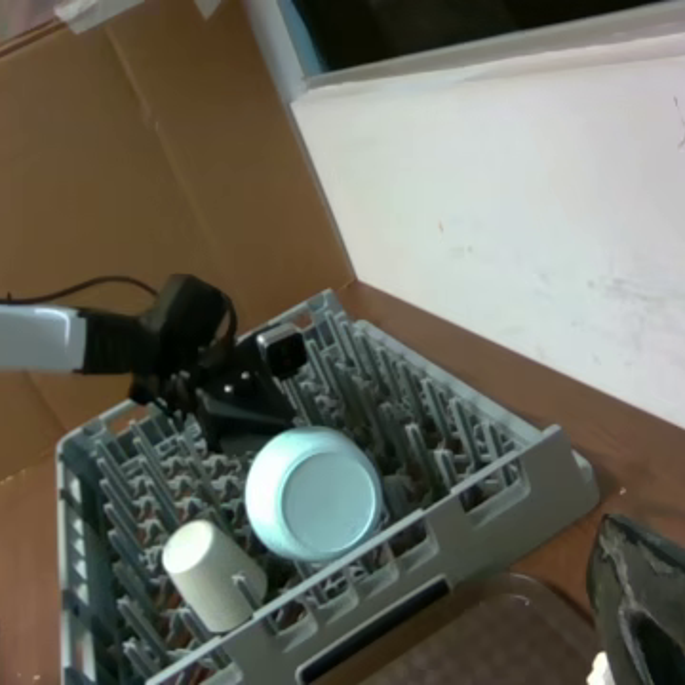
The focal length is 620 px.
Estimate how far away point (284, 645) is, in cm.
49.6
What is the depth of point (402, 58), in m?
0.783
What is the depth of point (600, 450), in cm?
61.3
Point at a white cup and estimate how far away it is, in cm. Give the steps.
Pixel: (208, 560)
Opposite edges: (185, 600), (239, 547)
Span in pixels = √((239 − 185)² + (600 − 547)²) = 76 px
True span ≈ 6.6 cm
Depth = focal length × true span ÷ span in pixels = 620 × 6.6 ÷ 76 = 53.8 cm
